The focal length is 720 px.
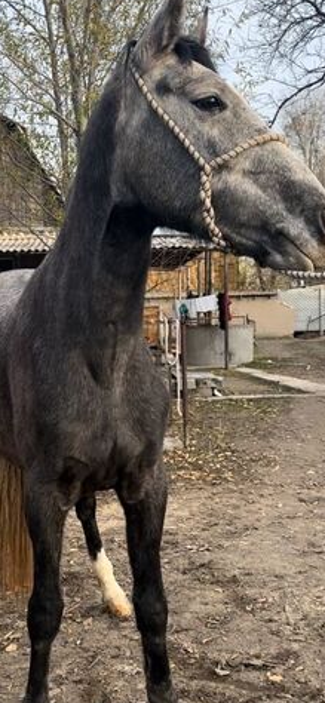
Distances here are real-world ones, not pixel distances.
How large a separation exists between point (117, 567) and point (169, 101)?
3.53 metres

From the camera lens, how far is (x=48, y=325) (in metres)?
2.56

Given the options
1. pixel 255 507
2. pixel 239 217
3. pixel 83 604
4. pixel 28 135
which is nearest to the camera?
pixel 239 217

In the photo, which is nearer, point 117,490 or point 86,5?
point 117,490

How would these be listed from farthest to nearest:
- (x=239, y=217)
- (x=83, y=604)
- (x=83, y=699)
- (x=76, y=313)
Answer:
(x=83, y=604)
(x=83, y=699)
(x=76, y=313)
(x=239, y=217)

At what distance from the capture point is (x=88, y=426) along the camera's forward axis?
2.39m

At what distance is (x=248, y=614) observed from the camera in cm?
399

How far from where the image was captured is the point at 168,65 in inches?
83.1

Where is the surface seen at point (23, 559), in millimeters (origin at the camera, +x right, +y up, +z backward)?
(-725, -1085, -3654)

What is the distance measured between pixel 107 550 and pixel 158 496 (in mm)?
2684

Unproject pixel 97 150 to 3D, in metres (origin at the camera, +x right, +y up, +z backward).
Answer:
(-0.21, 0.65, -2.34)

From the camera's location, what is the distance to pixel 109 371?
243cm

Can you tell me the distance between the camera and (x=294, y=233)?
1.83 m

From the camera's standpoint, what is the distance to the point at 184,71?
2092 mm

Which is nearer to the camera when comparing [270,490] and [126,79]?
[126,79]

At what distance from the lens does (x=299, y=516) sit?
598cm

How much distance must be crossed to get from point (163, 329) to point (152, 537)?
9.94 metres

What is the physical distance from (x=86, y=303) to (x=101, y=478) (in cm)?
61

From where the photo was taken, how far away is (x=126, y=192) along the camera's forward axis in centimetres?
222

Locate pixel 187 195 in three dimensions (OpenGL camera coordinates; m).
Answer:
(0.07, 0.44, -2.04)

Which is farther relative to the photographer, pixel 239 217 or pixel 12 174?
pixel 12 174

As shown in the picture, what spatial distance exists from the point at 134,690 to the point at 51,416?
155 cm

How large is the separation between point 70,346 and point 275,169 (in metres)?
0.94
